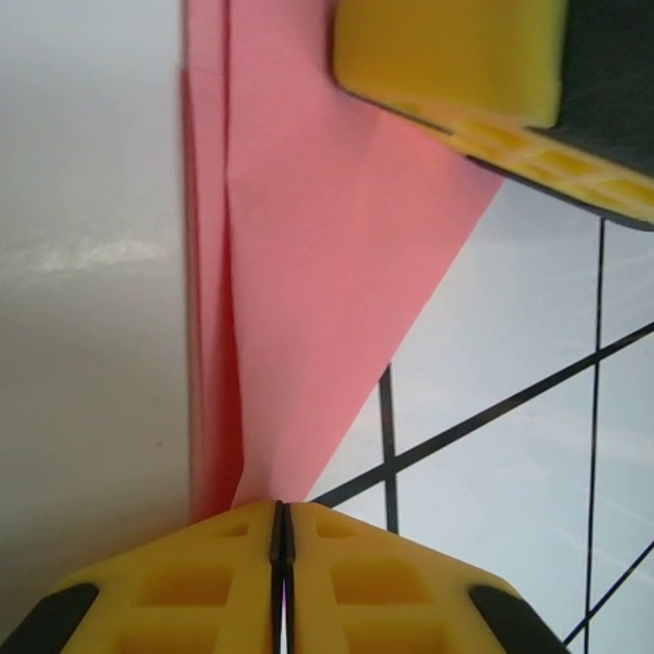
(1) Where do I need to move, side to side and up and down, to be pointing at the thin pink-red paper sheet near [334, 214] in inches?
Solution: 0.4 in to the right, then 1.9 in up.
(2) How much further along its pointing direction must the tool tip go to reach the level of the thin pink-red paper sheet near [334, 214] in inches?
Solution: 1.1 in.
